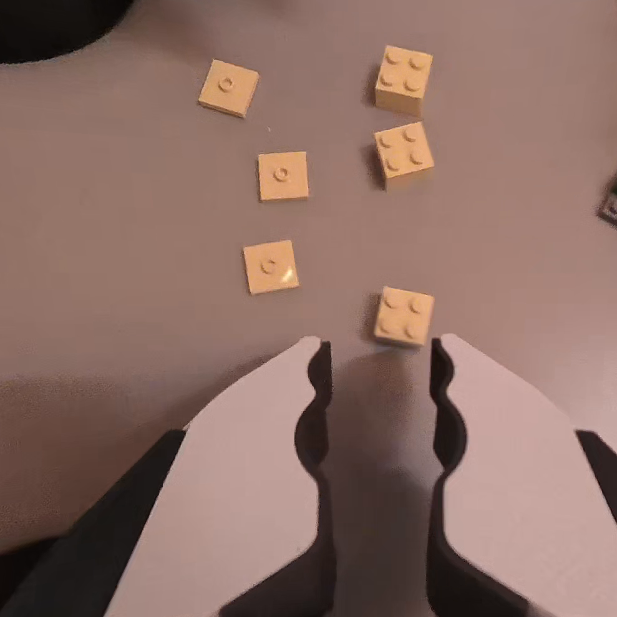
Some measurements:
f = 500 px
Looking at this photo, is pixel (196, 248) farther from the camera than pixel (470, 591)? yes
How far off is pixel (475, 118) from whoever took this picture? 0.18 m
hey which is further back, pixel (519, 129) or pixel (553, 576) pixel (519, 129)
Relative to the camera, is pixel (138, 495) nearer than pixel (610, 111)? yes
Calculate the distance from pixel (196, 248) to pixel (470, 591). 0.14 m
